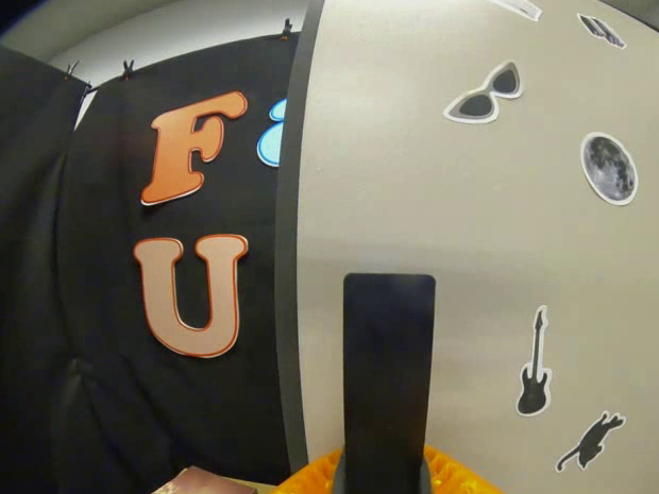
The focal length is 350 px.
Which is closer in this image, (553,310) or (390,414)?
(390,414)

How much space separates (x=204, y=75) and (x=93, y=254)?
0.64 metres

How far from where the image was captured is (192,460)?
2.400 feet

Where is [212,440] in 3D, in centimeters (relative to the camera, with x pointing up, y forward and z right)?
(-54.1, 72.6, -32.6)

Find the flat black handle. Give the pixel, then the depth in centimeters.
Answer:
(389, 398), 11.1 centimeters

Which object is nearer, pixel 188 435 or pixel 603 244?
pixel 603 244

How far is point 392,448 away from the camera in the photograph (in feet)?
0.35

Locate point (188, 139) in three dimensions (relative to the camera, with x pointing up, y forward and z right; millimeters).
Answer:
(325, 805, -363)

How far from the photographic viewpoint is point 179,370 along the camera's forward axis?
758 millimetres

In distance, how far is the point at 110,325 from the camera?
80.8 centimetres

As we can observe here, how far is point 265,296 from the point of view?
0.71 m

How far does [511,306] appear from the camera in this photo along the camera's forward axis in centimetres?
14.9

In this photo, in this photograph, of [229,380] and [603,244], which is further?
[229,380]

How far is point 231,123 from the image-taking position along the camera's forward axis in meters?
0.78

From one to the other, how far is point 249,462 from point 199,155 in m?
0.88

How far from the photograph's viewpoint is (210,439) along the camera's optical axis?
0.73 metres

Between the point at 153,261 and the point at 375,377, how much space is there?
32.29 inches

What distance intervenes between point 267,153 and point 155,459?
0.98 metres

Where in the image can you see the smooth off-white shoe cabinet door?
(479, 262)
